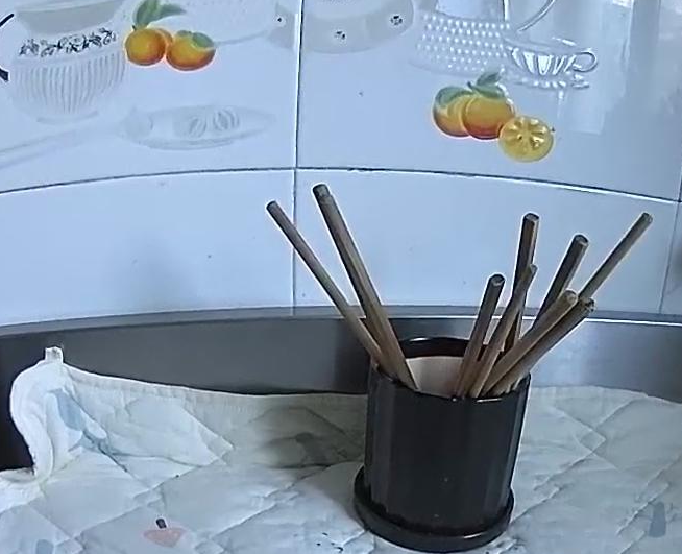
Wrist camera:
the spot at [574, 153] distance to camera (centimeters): 50
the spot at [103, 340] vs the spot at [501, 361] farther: spot at [103, 340]
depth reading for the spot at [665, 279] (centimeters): 54
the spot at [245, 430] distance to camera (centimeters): 48
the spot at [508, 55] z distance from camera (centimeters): 47
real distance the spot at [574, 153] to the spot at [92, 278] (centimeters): 39
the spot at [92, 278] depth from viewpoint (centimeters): 48
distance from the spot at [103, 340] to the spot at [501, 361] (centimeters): 29
